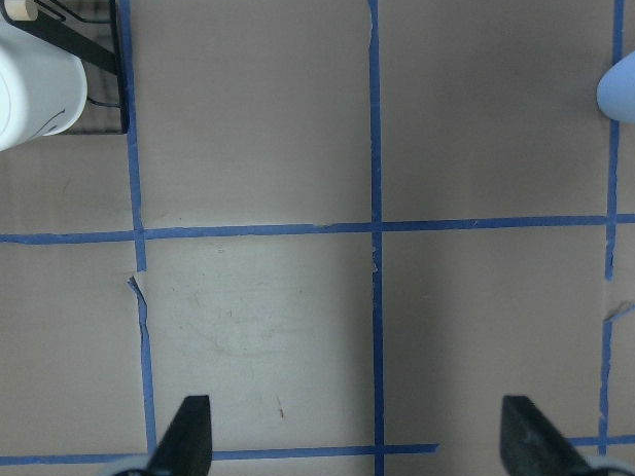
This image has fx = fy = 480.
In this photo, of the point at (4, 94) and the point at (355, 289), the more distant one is the point at (355, 289).
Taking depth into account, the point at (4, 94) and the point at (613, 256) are 55.7 cm apart.
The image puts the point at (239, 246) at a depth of 48.6 cm.
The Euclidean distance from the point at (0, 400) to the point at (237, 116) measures 38.9 cm.
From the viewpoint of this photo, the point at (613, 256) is 49.2 cm away.
